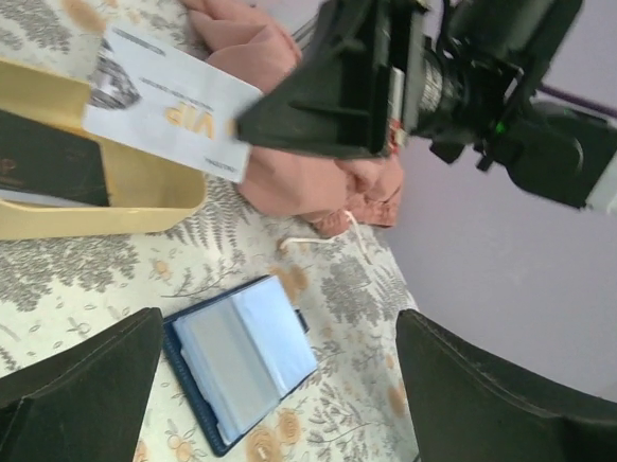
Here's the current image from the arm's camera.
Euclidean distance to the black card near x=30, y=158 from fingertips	205 millimeters
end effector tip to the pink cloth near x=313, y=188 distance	370 millimeters
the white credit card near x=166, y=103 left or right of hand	left
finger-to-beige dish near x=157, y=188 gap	261 millimeters
